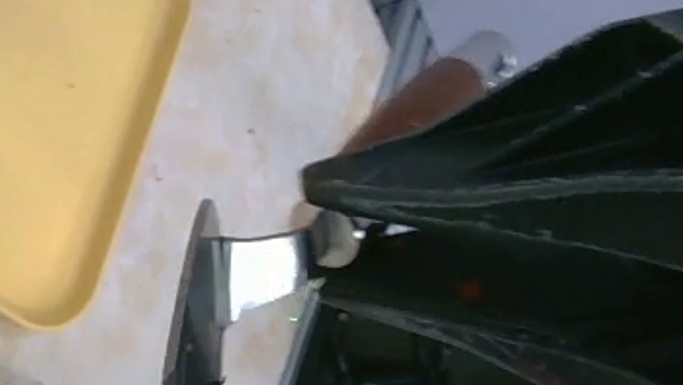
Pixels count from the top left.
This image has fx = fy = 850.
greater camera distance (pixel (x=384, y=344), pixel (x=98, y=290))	pixel (x=384, y=344)
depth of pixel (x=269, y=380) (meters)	0.502
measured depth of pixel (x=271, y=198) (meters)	0.523
